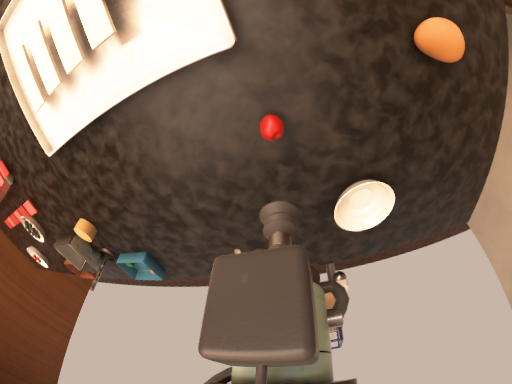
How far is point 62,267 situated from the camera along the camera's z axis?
1007 mm

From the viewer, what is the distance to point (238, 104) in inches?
14.45

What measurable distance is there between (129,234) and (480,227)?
10.555 feet

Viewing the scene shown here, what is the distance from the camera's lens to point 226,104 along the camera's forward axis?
1.206 ft

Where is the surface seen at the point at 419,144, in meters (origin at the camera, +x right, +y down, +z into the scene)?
(0.377, -0.110, 0.384)

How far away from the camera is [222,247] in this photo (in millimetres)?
639

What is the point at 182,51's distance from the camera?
0.299 m

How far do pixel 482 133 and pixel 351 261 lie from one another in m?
2.193

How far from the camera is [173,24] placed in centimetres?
26.6

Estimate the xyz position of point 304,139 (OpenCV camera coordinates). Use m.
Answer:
(0.096, -0.103, 0.405)

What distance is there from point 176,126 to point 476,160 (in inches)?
31.87

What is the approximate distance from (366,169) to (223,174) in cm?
32.4

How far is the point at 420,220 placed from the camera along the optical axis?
0.538 metres

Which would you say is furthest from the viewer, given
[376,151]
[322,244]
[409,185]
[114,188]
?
[322,244]

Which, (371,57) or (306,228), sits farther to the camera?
(306,228)

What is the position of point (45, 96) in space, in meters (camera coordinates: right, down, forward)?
(-0.545, -0.247, 0.319)

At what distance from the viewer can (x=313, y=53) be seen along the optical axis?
300mm

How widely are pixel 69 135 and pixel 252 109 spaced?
0.483m

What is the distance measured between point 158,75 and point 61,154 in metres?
0.423

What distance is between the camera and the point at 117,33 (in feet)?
0.860

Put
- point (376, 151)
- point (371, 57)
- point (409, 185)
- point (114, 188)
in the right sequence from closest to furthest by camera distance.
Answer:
point (371, 57) < point (376, 151) < point (409, 185) < point (114, 188)

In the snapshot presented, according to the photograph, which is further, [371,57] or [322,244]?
[322,244]

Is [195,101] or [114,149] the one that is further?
[114,149]
